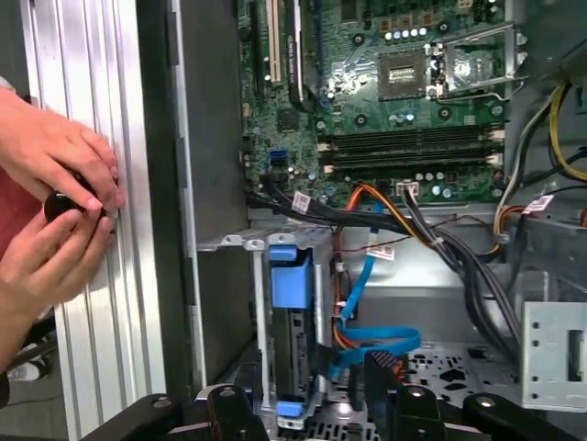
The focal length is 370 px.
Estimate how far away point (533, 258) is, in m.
0.261
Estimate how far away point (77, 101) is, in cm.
44.5
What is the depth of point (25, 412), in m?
1.560
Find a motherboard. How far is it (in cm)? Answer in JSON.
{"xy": [345, 78], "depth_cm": 34.7}
